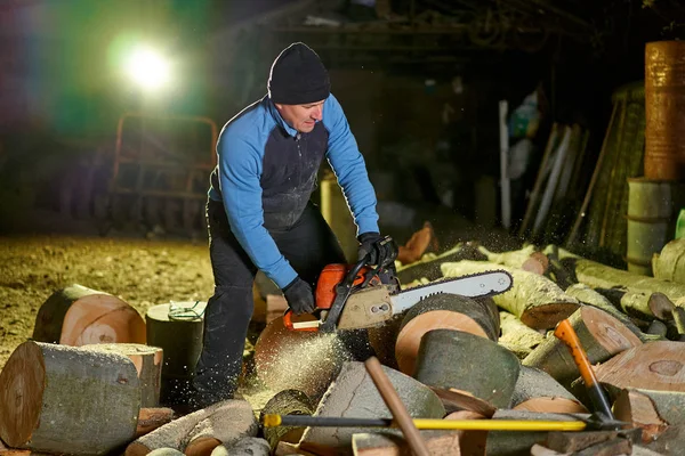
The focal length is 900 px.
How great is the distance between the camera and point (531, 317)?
18.3 ft

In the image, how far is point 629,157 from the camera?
9.27 metres

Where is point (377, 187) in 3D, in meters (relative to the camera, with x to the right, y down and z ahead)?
(0.48, -0.56, 12.41)

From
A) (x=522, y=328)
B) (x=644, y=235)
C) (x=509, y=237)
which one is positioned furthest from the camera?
(x=509, y=237)

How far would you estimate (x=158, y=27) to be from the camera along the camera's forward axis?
13.3 m

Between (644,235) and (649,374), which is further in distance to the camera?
(644,235)

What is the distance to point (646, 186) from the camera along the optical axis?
7582mm

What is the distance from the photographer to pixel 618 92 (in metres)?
9.81

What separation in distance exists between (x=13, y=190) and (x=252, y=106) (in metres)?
10.5

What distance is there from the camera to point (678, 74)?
762 centimetres

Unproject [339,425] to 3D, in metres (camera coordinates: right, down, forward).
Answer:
(-0.01, 0.70, 3.16)

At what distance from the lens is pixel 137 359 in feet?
15.3

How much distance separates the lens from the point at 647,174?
7898mm

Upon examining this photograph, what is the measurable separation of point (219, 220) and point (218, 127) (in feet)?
30.7

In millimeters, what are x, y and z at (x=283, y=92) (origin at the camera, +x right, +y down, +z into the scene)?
(-278, -640, 4234)

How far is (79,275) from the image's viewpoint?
352 inches

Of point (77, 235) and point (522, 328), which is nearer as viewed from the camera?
point (522, 328)

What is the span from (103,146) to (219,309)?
1051cm

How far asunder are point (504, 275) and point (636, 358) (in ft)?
2.68

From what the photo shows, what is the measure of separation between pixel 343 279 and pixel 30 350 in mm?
1489

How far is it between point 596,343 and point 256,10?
9162 mm

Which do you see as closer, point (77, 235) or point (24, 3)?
point (77, 235)

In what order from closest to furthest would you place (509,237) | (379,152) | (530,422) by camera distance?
(530,422)
(509,237)
(379,152)
